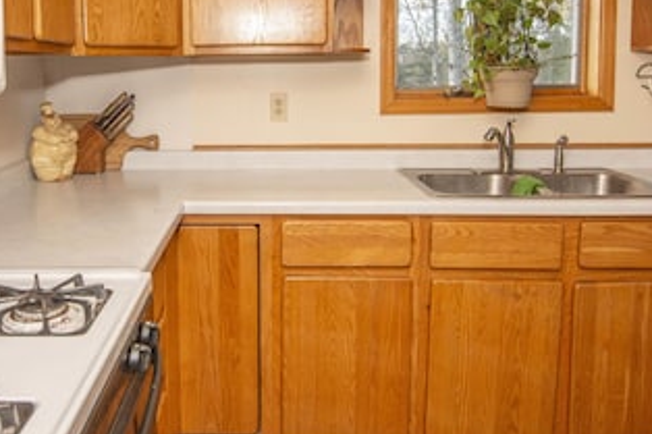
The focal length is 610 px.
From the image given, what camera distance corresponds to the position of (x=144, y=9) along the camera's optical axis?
1894 millimetres

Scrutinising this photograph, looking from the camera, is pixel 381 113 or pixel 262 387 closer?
pixel 262 387

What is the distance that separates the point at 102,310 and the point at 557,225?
1456 millimetres

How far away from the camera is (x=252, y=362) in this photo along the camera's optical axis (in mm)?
2014

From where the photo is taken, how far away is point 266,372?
2.02m

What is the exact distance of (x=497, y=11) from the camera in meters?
2.16

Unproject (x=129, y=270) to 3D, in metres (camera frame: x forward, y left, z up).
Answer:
(1.20, 0.39, -0.10)

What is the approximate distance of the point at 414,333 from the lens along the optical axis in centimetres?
203

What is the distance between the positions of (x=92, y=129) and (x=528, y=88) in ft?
5.34

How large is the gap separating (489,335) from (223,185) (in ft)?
3.19

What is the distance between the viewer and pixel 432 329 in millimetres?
2028

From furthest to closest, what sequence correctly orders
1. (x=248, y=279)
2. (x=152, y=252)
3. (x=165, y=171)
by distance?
(x=165, y=171), (x=248, y=279), (x=152, y=252)

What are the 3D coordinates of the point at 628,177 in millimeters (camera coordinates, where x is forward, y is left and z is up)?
(2387, -1087, 160)

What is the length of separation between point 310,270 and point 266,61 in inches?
35.3

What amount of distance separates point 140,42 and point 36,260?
3.08 feet

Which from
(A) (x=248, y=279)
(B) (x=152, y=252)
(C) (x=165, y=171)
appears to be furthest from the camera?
(C) (x=165, y=171)

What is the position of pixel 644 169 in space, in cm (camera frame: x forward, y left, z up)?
(254, -122, 20)

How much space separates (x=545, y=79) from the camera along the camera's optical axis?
2572mm

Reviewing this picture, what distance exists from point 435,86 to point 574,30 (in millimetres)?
604

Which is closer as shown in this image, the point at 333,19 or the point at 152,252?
the point at 152,252

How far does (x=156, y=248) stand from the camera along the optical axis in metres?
1.39

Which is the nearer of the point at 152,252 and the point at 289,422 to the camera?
the point at 152,252

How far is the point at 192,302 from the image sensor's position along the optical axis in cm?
193
